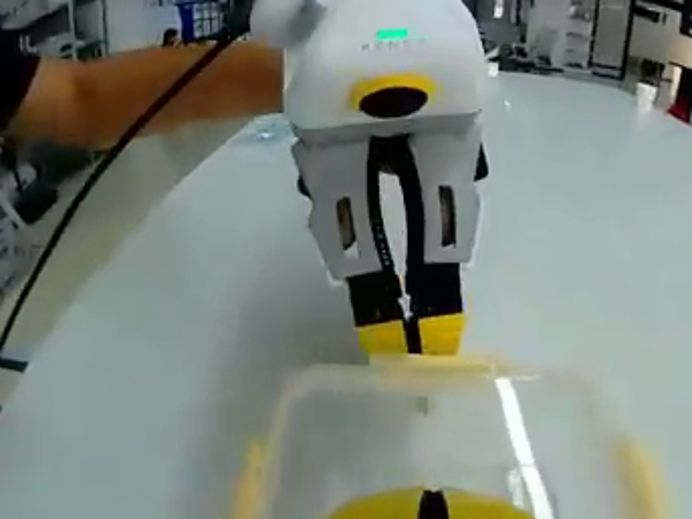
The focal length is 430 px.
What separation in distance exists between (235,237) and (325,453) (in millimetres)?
282

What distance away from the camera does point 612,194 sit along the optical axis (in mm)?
482

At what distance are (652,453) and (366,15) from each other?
0.264m

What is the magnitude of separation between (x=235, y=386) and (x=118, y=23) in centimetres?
586.5

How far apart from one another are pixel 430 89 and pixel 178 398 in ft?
0.808

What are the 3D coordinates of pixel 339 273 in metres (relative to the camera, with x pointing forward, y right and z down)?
(0.183, -0.003, 0.006)

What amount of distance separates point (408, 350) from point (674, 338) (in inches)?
9.52

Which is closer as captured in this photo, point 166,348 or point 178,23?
point 166,348

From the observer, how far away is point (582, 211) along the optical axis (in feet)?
1.448

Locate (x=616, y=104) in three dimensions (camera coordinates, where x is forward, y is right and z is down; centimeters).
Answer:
(105.6, 79.5, -51.1)

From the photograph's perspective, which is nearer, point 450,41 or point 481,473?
point 450,41

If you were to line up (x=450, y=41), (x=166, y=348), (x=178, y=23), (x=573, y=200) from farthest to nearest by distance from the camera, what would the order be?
(x=178, y=23) → (x=573, y=200) → (x=166, y=348) → (x=450, y=41)

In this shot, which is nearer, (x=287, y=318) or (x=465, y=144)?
(x=465, y=144)

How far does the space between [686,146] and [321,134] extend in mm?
982

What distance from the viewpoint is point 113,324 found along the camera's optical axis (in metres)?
0.342

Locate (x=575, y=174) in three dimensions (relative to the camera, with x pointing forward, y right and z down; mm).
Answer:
(542, 324, -131)

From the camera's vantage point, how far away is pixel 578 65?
534.3cm

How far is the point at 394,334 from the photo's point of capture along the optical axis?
0.179 meters

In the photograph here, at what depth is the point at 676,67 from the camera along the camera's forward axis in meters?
2.541

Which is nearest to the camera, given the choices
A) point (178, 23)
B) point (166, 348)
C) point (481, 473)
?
point (481, 473)

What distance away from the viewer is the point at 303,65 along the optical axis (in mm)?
133

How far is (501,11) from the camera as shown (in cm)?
540.9

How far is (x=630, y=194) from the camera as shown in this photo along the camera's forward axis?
1.583ft
